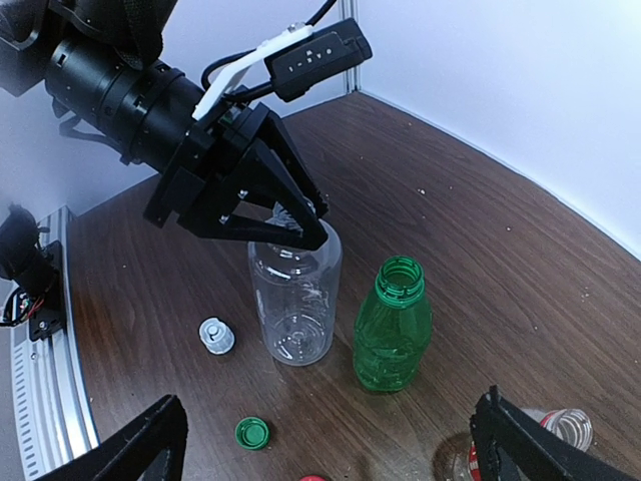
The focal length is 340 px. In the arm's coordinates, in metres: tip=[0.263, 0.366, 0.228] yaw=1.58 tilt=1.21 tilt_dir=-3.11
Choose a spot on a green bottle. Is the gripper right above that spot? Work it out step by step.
Green bottle: pixel (393, 336)
Where the gripper would land: (349, 478)
Error right in the picture ≈ 0.036 m
Error up in the picture ≈ 0.082 m
Picture right, in the arm's axes = (cos(yaw), sin(yaw)) = (cos(1.58), sin(1.58)) = (-0.009, 1.000)
Picture up, in the arm's axes = (-sin(yaw), cos(yaw)) = (-1.000, -0.009)
Move = error right · picture right + error up · picture up = 0.036 · (-0.009, 1.000) + 0.082 · (-1.000, -0.009) = (-0.082, 0.035) m
Target = tip + move = (0.263, 0.366) + (-0.082, 0.035) = (0.181, 0.401) m
Distance to move = √((-0.082)² + 0.035²) = 0.089 m
Lined up (within 0.02 m)? 0.089 ≥ 0.02, so no
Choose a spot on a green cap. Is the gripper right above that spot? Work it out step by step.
Green cap: pixel (252, 431)
Where the gripper would land: (349, 478)
Error right in the picture ≈ -0.088 m
Error up in the picture ≈ 0.045 m
Picture right, in the arm's axes = (cos(yaw), sin(yaw)) = (cos(1.58), sin(1.58)) = (-0.009, 1.000)
Picture up, in the arm's axes = (-sin(yaw), cos(yaw)) = (-1.000, -0.009)
Move = error right · picture right + error up · picture up = -0.088 · (-0.009, 1.000) + 0.045 · (-1.000, -0.009) = (-0.044, -0.088) m
Target = tip + move = (0.263, 0.366) + (-0.044, -0.088) = (0.219, 0.278) m
Distance to move = √((-0.044)² + (-0.088)²) = 0.098 m
Lined up (within 0.02 m)? 0.098 ≥ 0.02, so no
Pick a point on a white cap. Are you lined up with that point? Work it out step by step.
White cap: pixel (216, 336)
Where the gripper would land: (349, 478)
Error right in the picture ≈ -0.128 m
Error up in the picture ≈ 0.135 m
Picture right, in the arm's axes = (cos(yaw), sin(yaw)) = (cos(1.58), sin(1.58)) = (-0.009, 1.000)
Picture up, in the arm's axes = (-sin(yaw), cos(yaw)) = (-1.000, -0.009)
Move = error right · picture right + error up · picture up = -0.128 · (-0.009, 1.000) + 0.135 · (-1.000, -0.009) = (-0.134, -0.129) m
Target = tip + move = (0.263, 0.366) + (-0.134, -0.129) = (0.129, 0.237) m
Distance to move = √((-0.134)² + (-0.129)²) = 0.186 m
Lined up (within 0.02 m)? 0.186 ≥ 0.02, so no
